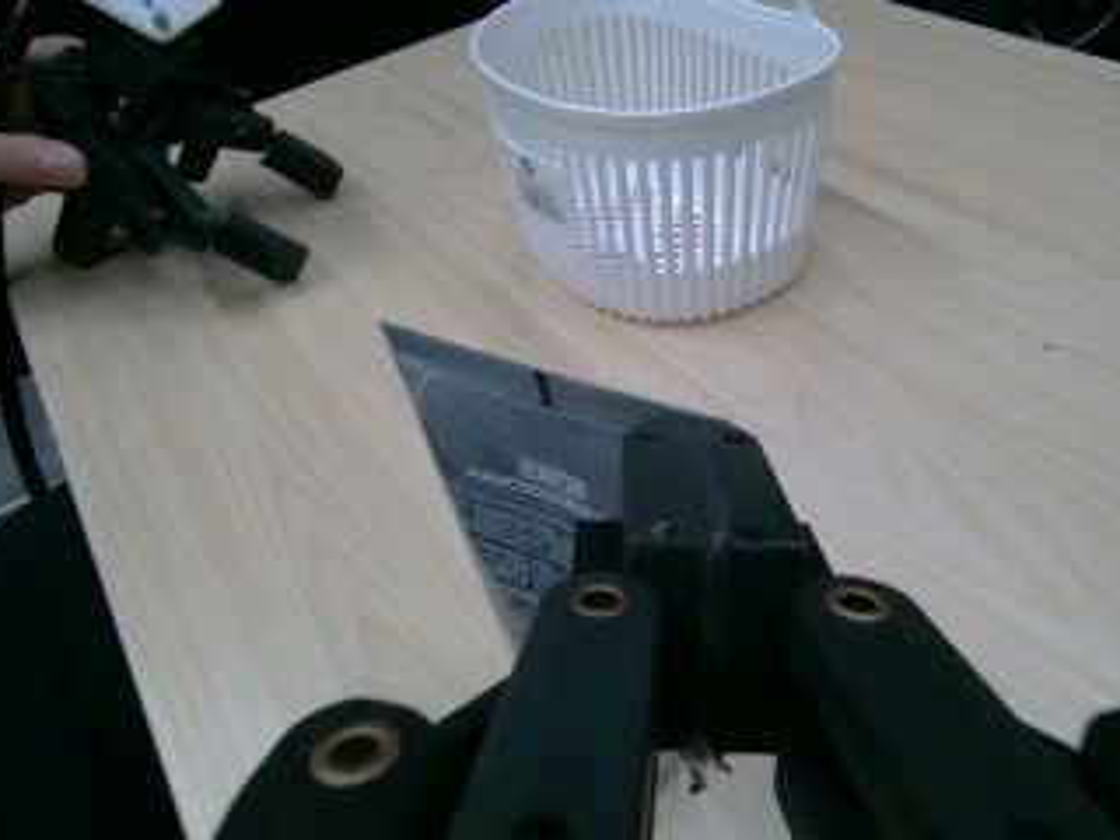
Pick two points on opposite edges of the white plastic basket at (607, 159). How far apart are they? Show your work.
Physical size ~ 13.0 cm
Edges: (502, 161), (820, 161)
Size in pixels = 820 - 502 = 318 px
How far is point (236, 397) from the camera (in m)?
0.33
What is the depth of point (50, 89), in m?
0.34
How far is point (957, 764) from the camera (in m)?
0.05
